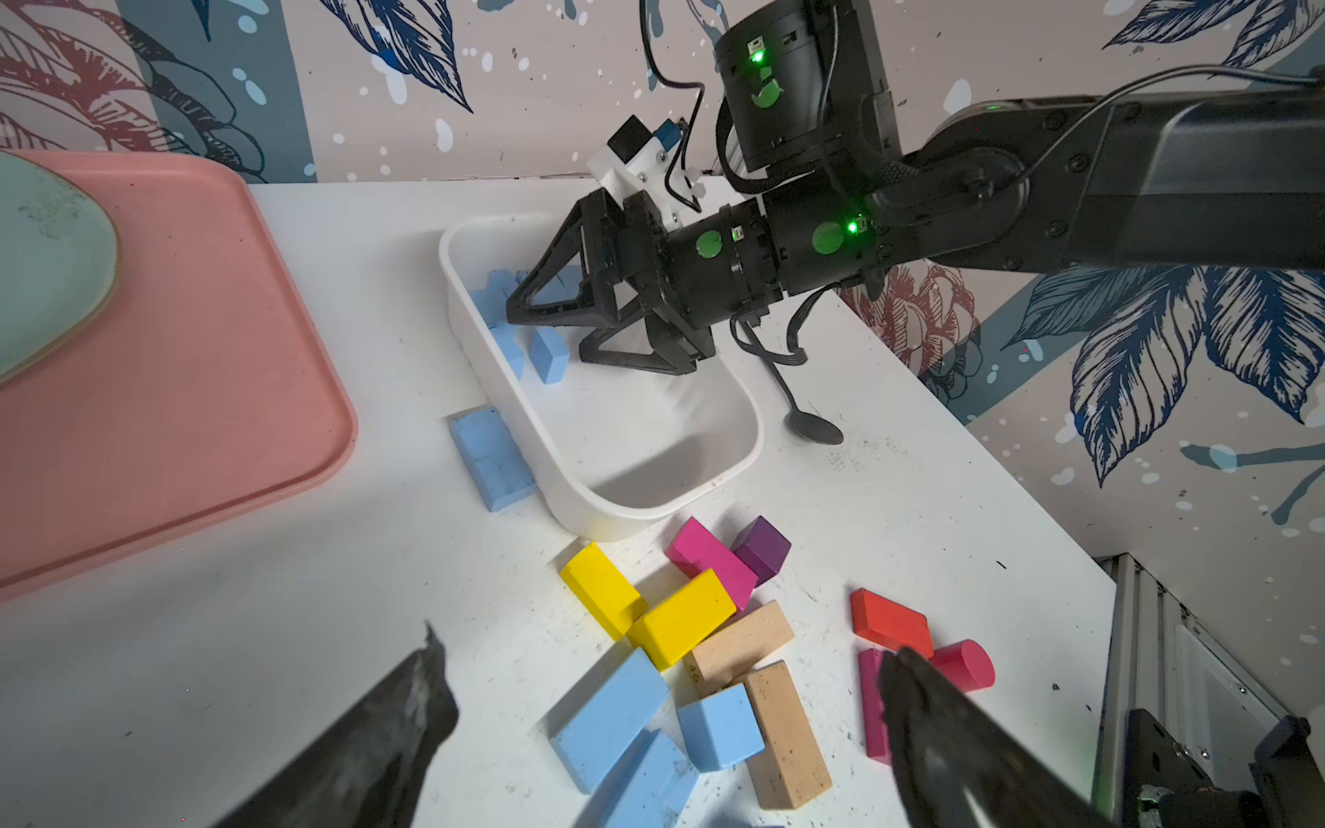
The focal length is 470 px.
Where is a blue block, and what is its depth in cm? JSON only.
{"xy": [595, 737], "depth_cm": 22.9}
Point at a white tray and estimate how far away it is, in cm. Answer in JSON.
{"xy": [632, 441], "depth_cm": 35.9}
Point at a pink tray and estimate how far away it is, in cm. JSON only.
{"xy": [181, 418], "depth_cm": 24.5}
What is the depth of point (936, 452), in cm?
52.6
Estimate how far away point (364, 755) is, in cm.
7.0
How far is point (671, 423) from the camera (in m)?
0.386
